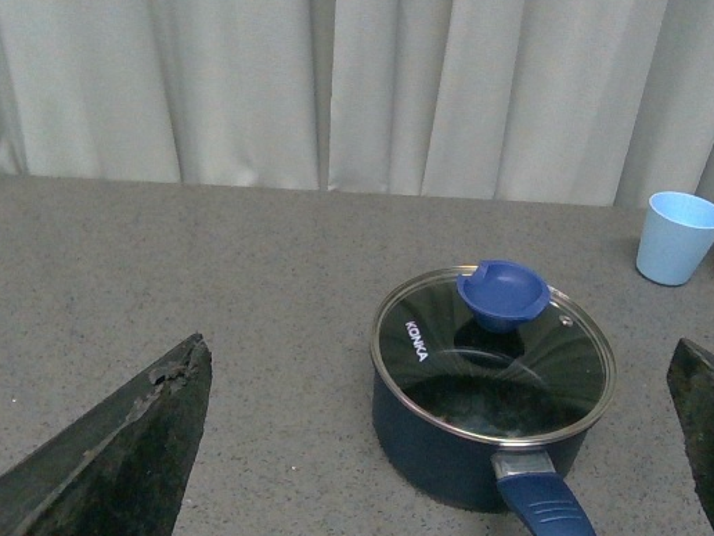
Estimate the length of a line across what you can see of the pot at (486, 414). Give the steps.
Physical size ≈ 14.8 cm
Endpoints: (372, 420), (595, 421)
Size in pixels = √((595 − 372)² + (421 − 420)²) = 223 px
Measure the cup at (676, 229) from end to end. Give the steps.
Physical size ≈ 10.5 cm
Endpoints: (649, 278), (695, 196)
Size in pixels = √((695 − 649)² + (278 − 196)²) = 94 px
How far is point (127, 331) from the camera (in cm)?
49.3
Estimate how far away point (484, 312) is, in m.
0.339
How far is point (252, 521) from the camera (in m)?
0.354
